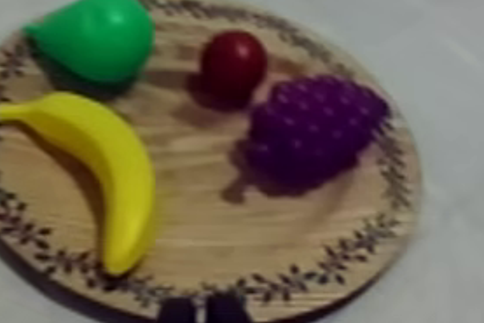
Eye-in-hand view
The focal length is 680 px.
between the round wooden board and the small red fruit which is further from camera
The small red fruit is the farther one.
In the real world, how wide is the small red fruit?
4.6 centimeters wide.
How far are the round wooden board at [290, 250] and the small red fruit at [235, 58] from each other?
Close to 14.8 centimeters.
